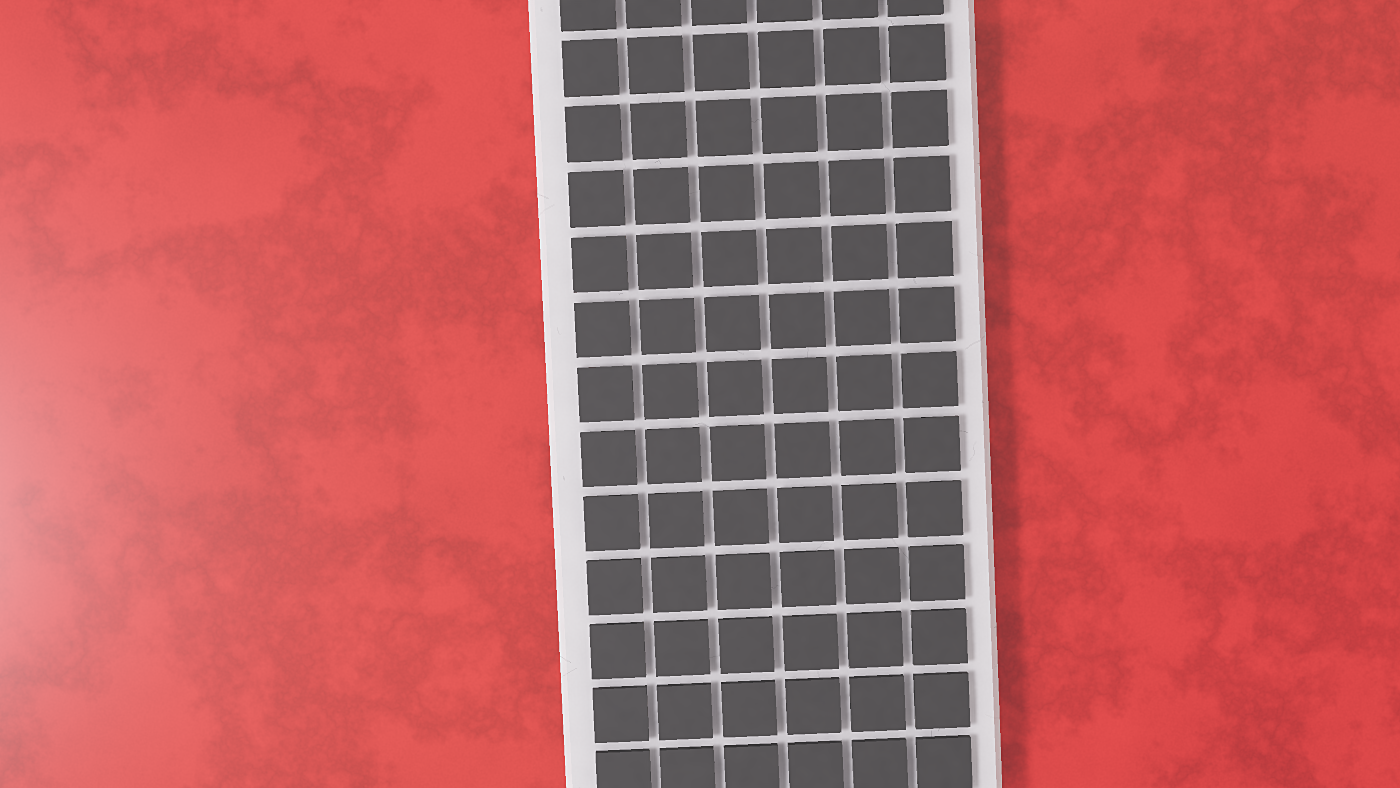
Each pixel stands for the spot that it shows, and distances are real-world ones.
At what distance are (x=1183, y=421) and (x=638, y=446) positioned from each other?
0.541 ft

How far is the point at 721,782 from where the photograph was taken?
52.7cm

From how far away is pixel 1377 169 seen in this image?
1.743ft

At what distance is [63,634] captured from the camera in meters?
0.539

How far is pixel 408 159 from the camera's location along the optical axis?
1.745 feet

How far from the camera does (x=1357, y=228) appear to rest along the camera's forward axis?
20.95 inches

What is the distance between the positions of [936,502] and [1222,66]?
0.157 m

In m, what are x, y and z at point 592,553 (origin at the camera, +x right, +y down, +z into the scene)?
(-0.032, 0.047, 0.523)

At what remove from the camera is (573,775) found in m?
0.527

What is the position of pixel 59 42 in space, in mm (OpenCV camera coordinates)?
(-192, -105, 530)

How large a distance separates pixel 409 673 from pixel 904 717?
15.0 centimetres

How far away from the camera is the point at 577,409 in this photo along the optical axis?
1.711ft

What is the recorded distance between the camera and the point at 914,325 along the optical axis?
1.696 ft

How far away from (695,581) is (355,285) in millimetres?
136

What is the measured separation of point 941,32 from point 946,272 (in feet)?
0.227

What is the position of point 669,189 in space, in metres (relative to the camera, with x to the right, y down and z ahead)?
(-0.009, -0.059, 0.515)

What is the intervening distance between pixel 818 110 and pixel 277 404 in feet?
0.606

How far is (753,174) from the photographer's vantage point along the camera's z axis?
0.515m
